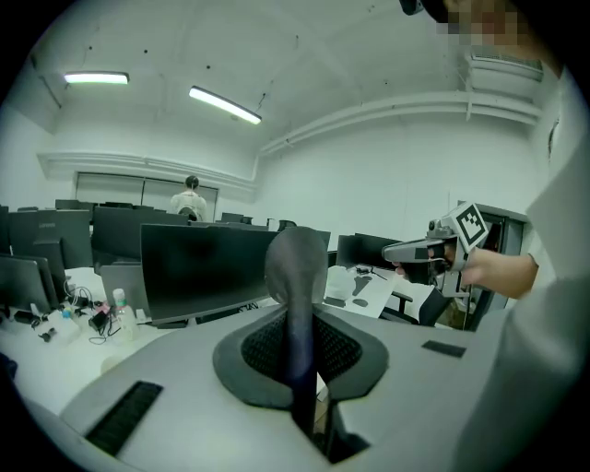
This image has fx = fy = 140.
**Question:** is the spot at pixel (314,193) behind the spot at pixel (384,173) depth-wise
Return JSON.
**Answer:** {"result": true}

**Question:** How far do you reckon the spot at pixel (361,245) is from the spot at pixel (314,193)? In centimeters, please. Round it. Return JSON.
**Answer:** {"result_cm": 125}

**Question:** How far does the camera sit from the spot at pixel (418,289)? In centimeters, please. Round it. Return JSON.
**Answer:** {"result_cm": 121}

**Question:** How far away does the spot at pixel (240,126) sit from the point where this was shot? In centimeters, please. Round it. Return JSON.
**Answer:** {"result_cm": 248}

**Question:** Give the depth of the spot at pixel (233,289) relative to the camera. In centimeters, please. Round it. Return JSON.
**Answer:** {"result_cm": 48}

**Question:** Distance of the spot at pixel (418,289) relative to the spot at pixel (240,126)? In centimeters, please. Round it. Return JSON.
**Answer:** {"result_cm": 423}

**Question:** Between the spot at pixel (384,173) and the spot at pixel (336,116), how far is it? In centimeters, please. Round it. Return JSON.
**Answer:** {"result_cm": 104}

